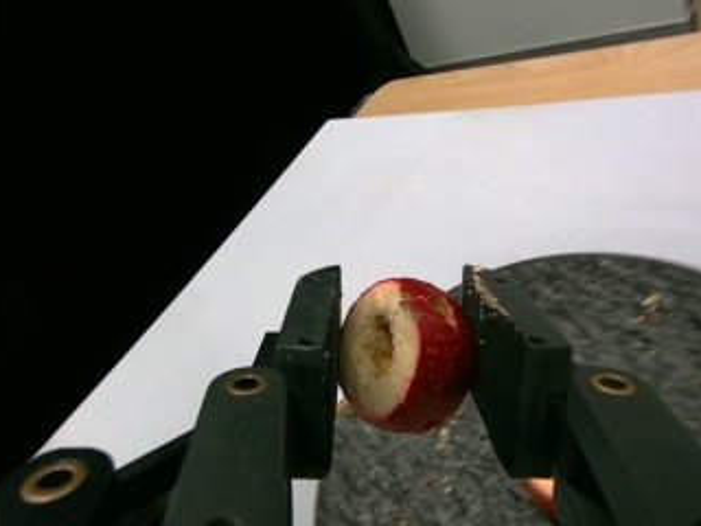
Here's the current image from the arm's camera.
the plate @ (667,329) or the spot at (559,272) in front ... the plate @ (667,329)
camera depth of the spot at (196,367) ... 40 cm
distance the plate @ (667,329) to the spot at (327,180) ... 34 cm
